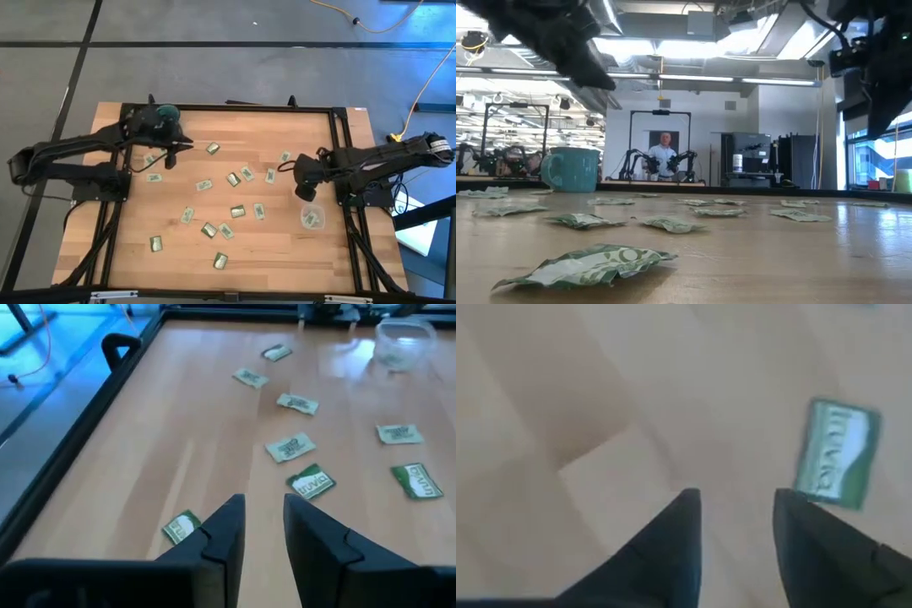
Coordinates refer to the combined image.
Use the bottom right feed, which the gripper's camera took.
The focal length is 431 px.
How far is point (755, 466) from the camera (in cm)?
20.8
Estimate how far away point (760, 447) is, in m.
0.21
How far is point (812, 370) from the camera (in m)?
0.21
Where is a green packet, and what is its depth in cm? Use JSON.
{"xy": [837, 454], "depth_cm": 21.3}
